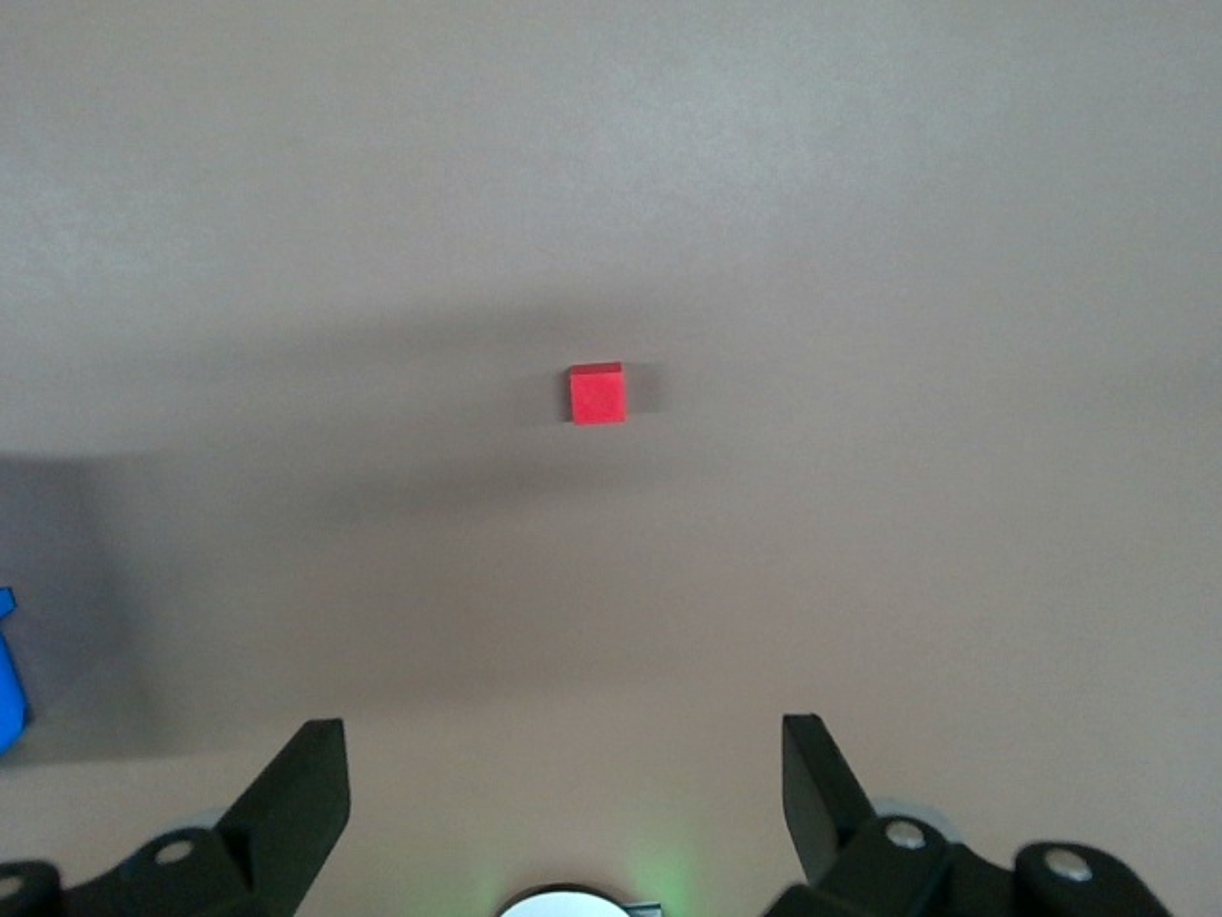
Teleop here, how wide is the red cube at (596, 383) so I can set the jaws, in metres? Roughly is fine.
0.04
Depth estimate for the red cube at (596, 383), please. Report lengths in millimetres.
493
